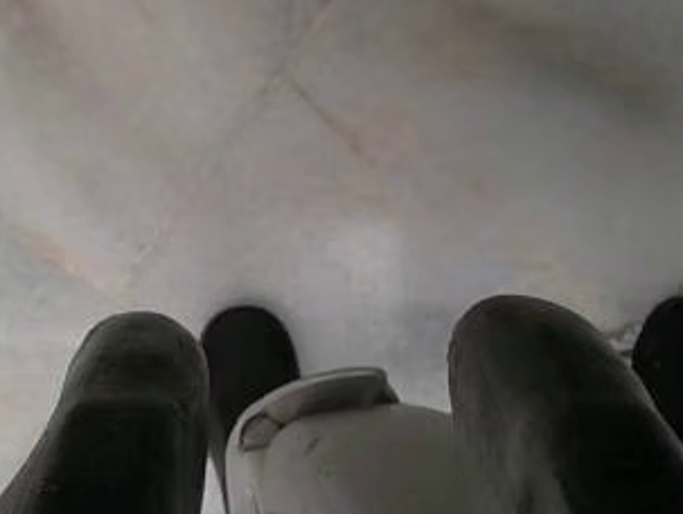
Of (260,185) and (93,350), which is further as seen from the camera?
(260,185)

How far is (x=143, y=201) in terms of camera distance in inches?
24.72

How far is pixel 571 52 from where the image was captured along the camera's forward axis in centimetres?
66.8

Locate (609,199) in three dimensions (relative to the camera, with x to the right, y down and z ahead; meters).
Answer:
(0.189, -0.040, 0.671)

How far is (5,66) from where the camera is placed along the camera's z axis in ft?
2.02

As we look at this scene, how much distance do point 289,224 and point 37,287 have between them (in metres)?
0.18

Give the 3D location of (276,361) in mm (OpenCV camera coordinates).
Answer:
(-45, 71, 622)

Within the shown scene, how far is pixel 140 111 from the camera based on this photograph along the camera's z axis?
0.63 metres

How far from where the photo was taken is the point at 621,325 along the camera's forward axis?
0.67m

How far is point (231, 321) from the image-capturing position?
24.75 inches

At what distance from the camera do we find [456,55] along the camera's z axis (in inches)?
25.86

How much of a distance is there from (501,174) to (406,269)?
94 millimetres

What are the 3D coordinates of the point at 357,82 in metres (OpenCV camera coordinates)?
(0.010, -0.120, 0.648)

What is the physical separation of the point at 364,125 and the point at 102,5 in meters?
0.20

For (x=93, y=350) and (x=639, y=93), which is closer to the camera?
(x=93, y=350)

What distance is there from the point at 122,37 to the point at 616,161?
1.166ft

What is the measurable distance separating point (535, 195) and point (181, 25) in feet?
0.89

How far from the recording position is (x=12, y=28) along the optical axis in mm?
618

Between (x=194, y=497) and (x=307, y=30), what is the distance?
0.58m

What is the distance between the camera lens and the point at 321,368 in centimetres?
64.3
